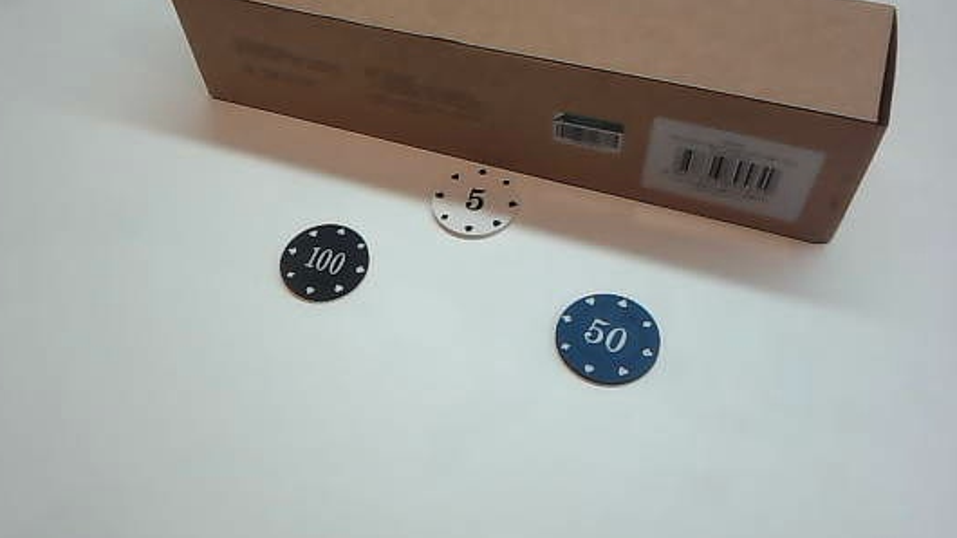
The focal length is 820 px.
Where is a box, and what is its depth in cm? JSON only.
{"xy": [706, 96], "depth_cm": 29.4}
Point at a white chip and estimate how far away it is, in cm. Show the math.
Location: (473, 206)
Endpoints: (433, 214), (513, 191)
Size in the image = √((513 - 433)² + (214 - 191)²) = 83 px
Real size ≈ 3.6 cm
Distance = focal length × real size / size in the image = 820 × 3.6 / 83 = 35.6 cm
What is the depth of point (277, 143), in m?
0.393
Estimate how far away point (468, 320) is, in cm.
32.6
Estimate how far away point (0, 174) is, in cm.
40.4
